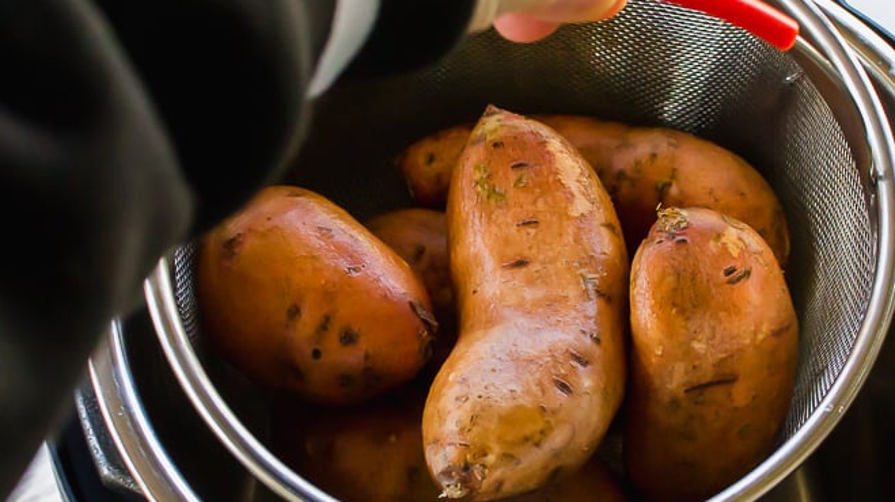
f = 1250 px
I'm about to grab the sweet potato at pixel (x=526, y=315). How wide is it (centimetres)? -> My estimate is 5 cm.
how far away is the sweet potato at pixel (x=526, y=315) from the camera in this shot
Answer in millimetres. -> Estimated at 355 mm.
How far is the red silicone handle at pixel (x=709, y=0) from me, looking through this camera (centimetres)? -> The red silicone handle at pixel (x=709, y=0) sits about 38 cm away.
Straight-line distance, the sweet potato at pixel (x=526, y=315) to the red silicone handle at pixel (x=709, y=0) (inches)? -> The distance is about 4 in.
